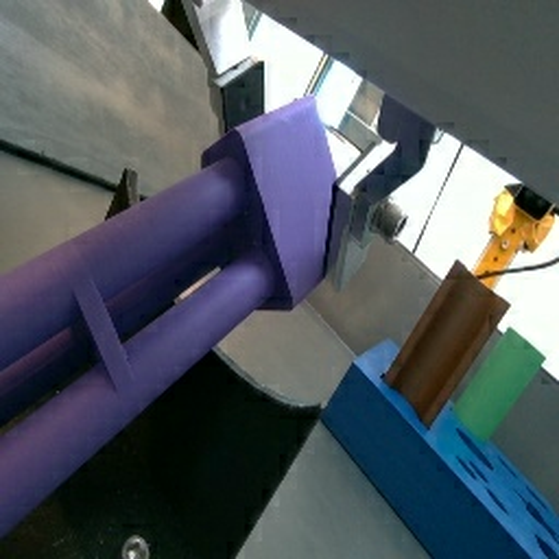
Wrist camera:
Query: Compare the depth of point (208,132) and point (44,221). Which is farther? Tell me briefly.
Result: Point (208,132), by depth.
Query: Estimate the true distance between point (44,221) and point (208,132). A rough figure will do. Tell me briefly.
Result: Looks like 321 millimeters.
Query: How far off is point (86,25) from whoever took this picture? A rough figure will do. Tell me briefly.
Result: 343 millimeters, roughly.
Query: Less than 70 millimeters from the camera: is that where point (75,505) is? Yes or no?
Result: No.
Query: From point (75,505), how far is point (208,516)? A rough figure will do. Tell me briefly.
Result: Close to 46 millimeters.
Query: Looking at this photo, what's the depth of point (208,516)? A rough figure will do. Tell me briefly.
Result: Looks like 128 millimeters.
